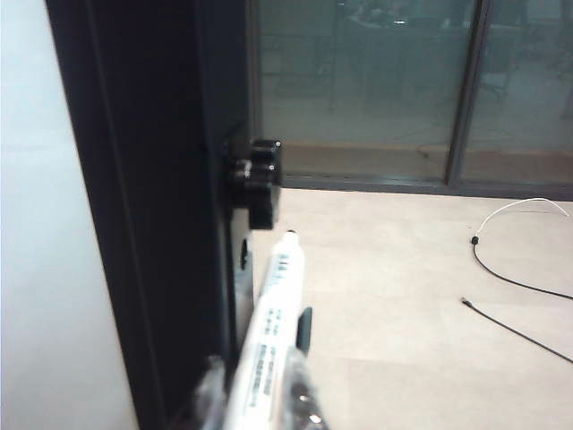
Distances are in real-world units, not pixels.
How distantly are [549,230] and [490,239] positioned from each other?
319 millimetres

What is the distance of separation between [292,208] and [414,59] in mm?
905

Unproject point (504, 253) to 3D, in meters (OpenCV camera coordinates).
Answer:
(0.889, 0.168, 1.709)

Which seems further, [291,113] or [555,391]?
[291,113]

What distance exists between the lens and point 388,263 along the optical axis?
1.628m

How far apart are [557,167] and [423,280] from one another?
3.576 ft

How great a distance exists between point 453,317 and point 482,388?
0.284 meters

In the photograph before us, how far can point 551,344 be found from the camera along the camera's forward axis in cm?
125.0

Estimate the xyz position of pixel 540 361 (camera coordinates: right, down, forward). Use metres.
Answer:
(0.723, 0.429, 1.186)

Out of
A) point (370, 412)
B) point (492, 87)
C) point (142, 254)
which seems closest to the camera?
point (142, 254)

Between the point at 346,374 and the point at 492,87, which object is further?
the point at 492,87

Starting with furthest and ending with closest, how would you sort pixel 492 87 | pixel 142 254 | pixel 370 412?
1. pixel 492 87
2. pixel 370 412
3. pixel 142 254

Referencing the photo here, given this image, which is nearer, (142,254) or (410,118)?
(142,254)

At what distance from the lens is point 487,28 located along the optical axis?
1794 mm

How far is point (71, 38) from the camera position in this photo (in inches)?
3.15

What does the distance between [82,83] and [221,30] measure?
0.100ft

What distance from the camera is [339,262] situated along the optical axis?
1636 millimetres

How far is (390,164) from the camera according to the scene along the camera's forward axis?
7.026 ft

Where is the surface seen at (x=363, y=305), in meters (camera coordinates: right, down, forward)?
(0.249, 0.315, 1.404)

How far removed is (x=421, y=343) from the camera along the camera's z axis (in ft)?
4.086

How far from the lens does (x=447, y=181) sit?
212.9 centimetres

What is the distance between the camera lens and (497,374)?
114.3cm

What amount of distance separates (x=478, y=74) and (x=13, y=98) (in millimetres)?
2102
